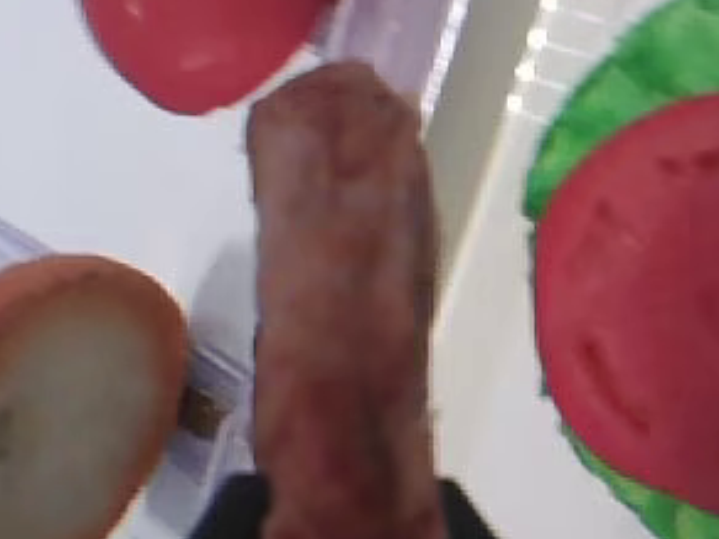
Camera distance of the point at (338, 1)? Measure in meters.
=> 0.298 meters
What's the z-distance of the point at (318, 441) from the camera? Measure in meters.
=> 0.092 meters
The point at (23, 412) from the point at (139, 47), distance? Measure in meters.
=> 0.095 meters
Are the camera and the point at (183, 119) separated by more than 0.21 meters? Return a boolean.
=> true
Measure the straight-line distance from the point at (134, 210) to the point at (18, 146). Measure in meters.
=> 0.050 meters
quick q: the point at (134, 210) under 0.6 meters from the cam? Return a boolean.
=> true
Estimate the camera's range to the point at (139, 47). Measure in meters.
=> 0.253 meters
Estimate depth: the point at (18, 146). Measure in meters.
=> 0.376 meters
